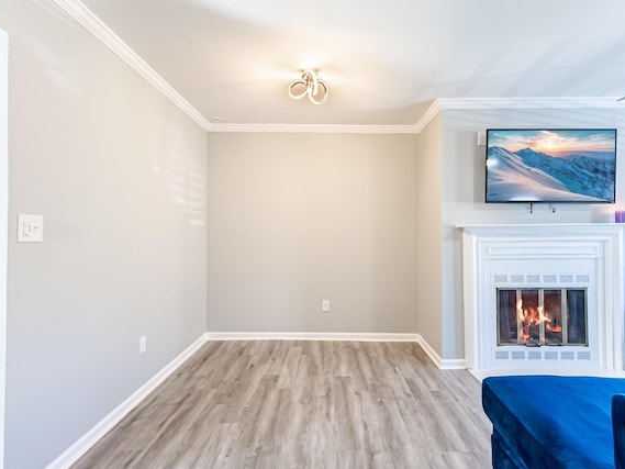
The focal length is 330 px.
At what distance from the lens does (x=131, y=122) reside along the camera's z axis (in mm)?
2403

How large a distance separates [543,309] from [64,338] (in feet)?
11.9

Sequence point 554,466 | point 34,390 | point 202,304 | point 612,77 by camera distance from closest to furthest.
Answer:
point 554,466 < point 34,390 < point 612,77 < point 202,304

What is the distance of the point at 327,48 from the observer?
7.37ft

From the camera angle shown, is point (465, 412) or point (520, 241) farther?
point (520, 241)

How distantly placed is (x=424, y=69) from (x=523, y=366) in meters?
2.71

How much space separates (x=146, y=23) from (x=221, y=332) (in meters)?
3.08

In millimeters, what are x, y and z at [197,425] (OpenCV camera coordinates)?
(-744, 1240, 2146)

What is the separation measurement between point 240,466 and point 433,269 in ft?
7.87

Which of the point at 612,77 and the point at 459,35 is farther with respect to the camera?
the point at 612,77

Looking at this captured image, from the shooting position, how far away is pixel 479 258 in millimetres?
2932

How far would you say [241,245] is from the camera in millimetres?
3911

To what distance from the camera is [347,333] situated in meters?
3.85

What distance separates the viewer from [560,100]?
117 inches

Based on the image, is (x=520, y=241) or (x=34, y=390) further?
(x=520, y=241)

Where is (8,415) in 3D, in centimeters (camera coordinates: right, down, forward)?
(-131, 78, 146)

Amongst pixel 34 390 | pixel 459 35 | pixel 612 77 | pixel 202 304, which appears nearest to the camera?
pixel 34 390

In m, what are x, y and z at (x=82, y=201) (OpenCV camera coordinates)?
(-1.31, -0.19, 1.92)

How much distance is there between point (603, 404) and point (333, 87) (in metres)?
2.68

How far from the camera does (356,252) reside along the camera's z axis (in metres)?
3.86

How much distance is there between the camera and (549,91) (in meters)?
2.82

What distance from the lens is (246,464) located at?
1.77 metres

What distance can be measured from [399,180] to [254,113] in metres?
1.81
